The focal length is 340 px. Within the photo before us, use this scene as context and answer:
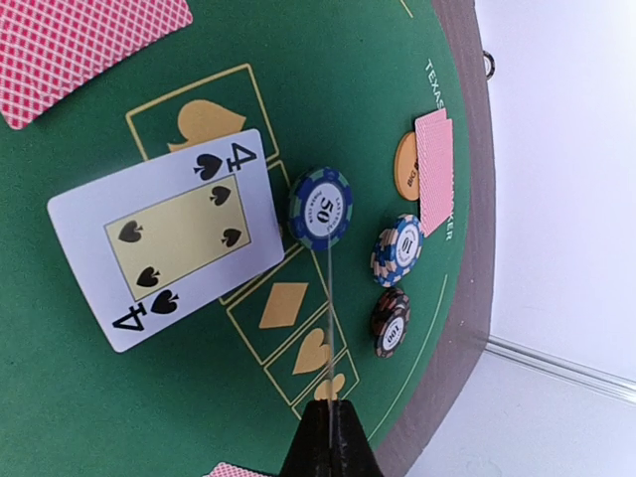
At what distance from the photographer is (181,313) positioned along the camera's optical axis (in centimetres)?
12.6

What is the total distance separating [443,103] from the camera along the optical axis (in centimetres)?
25.0

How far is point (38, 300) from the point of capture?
3.28 inches

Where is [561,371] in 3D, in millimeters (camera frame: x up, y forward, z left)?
(-272, 524, -481)

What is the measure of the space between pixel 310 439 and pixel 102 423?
10.1cm

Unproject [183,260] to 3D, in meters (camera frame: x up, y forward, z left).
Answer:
(-0.010, 0.123, 0.054)

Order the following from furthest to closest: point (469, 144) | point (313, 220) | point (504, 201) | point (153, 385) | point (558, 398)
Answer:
1. point (558, 398)
2. point (504, 201)
3. point (469, 144)
4. point (313, 220)
5. point (153, 385)

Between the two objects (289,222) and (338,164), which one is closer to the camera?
(289,222)

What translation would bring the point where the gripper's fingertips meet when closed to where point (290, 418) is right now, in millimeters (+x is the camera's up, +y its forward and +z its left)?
(-61, 100, 22)

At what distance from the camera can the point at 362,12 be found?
163 mm

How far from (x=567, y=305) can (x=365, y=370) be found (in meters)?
0.43

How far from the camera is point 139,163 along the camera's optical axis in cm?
10.3

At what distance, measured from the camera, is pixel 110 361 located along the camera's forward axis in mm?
106

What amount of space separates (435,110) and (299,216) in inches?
6.39

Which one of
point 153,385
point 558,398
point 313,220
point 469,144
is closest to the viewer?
point 153,385

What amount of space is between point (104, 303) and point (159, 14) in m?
0.10

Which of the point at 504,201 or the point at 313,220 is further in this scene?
the point at 504,201

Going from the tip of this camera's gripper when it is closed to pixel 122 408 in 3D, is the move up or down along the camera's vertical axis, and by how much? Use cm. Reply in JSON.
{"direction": "down", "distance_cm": 1.8}

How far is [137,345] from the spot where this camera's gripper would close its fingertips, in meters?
0.08

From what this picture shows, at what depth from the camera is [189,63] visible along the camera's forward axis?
0.11 meters

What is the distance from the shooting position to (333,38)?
15.3 cm

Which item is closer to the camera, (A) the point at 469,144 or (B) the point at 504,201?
(A) the point at 469,144

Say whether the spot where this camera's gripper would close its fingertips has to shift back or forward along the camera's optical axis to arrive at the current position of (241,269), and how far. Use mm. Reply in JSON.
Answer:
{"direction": "forward", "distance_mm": 52}

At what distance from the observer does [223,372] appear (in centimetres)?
14.8

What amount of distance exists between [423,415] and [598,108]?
1.473 feet

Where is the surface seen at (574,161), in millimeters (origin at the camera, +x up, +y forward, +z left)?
(94, 335, -316)

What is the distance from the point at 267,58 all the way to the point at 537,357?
71.4 cm
